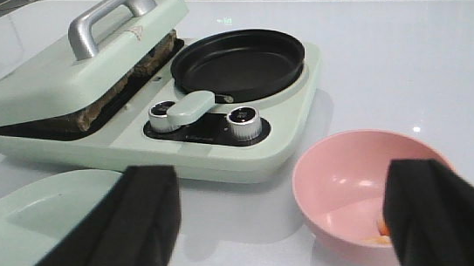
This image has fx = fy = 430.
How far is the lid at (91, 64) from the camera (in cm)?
45.0
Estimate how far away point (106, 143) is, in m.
0.426
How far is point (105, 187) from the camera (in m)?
0.443
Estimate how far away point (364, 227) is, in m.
0.371
